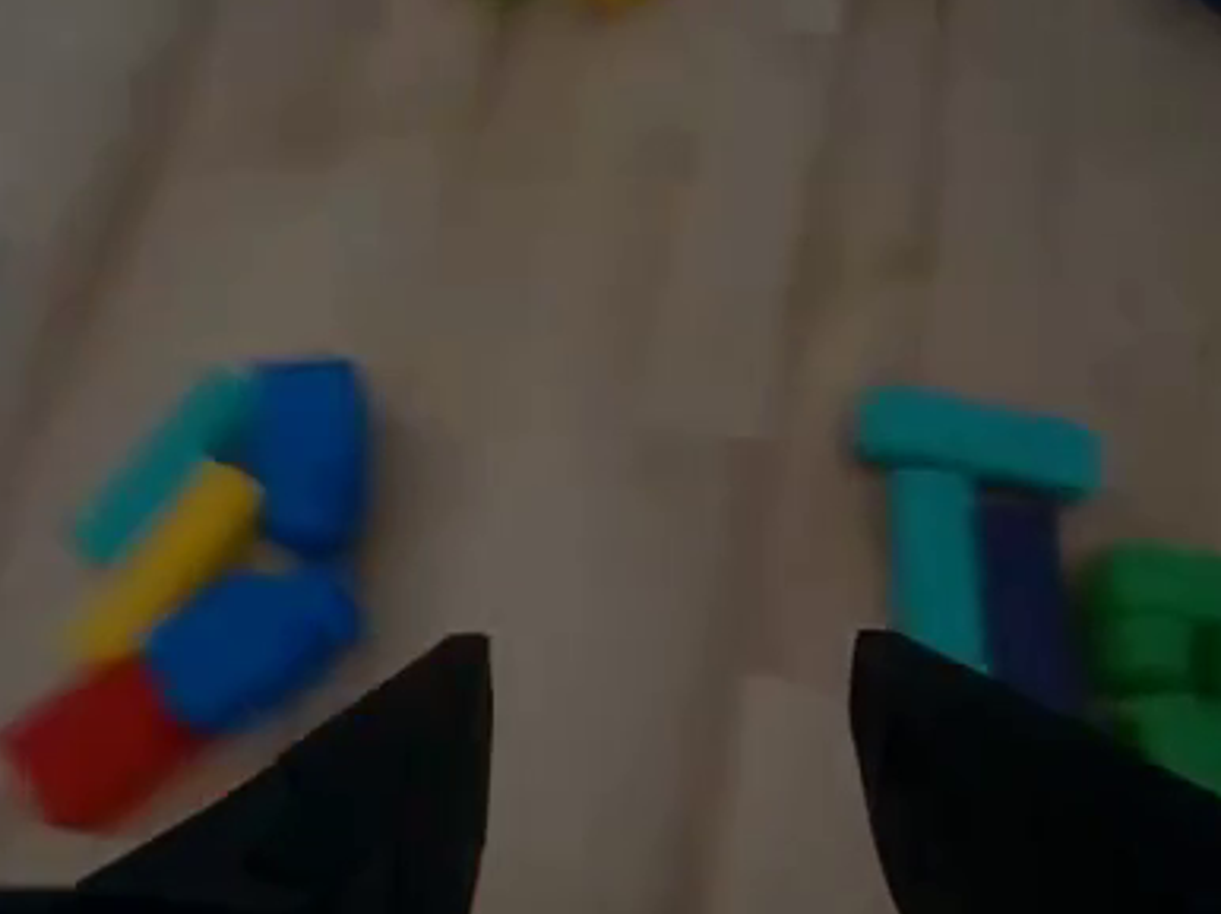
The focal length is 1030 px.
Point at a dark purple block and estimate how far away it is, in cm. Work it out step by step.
Pixel: (1020, 536)
Opposite edges: (985, 608), (1063, 598)
Apparent size = √((1063 - 985)² + (608 - 598)²) = 79 px
True size ≈ 2.4 cm
Depth = focal length × true size / apparent size = 1030 × 2.4 / 79 = 31.3 cm
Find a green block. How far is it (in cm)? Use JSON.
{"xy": [1168, 580], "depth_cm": 28.9}
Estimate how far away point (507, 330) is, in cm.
36.8
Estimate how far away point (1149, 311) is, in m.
0.361
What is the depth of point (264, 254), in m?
0.386
